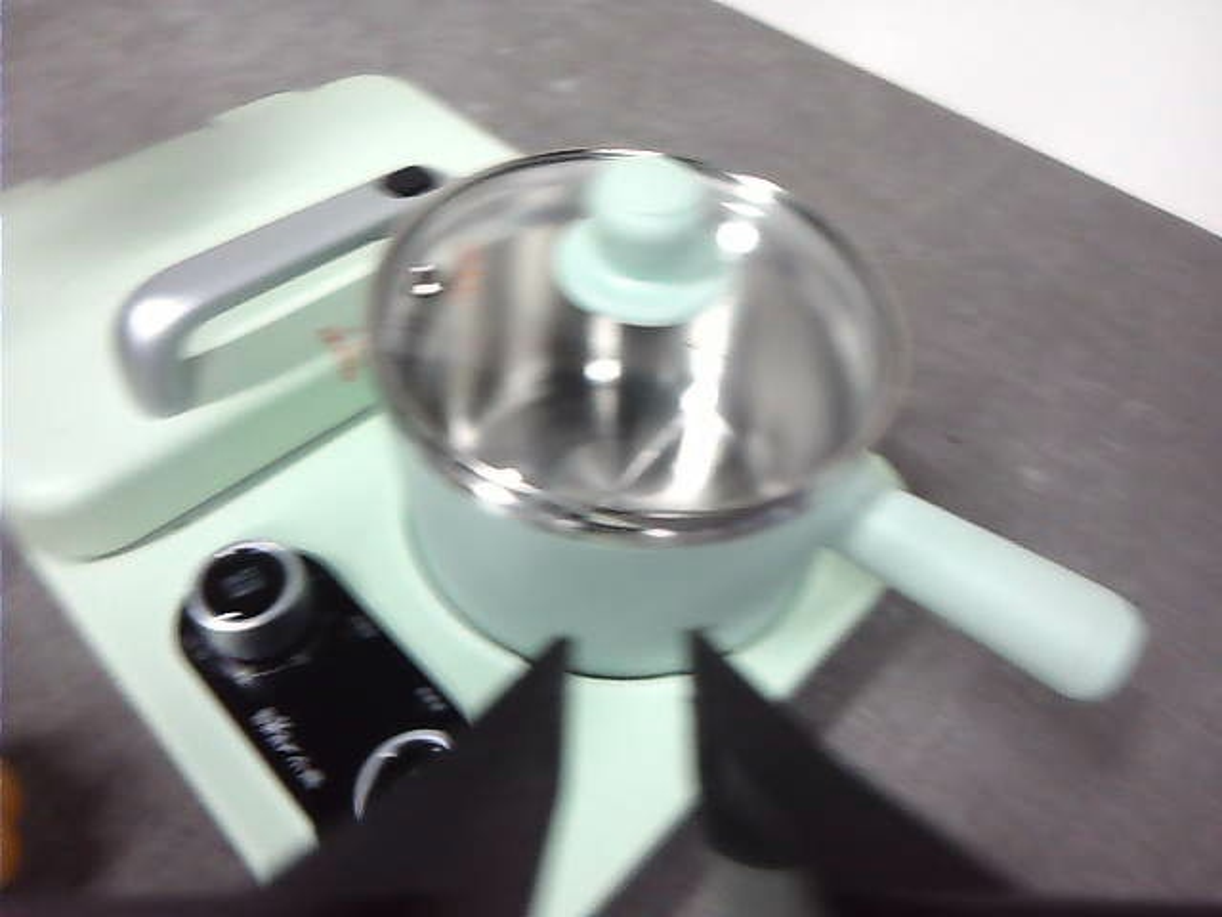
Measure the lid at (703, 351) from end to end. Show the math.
Physical span ≈ 15.4 cm
Endpoints: (372, 315), (900, 373)
Apparent span = sqrt((900 - 372)^2 + (373 - 315)^2) = 531 px
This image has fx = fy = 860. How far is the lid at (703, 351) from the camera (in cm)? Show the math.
Depth = focal length * physical span / apparent span = 860 * 15.4 / 531 = 24.9 cm
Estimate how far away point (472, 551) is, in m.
0.244
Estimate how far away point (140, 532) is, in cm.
28.9
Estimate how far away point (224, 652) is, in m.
0.265
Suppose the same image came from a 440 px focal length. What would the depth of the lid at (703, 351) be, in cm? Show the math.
Depth = focal length * physical span / apparent span = 440 * 15.4 / 531 = 12.8 cm
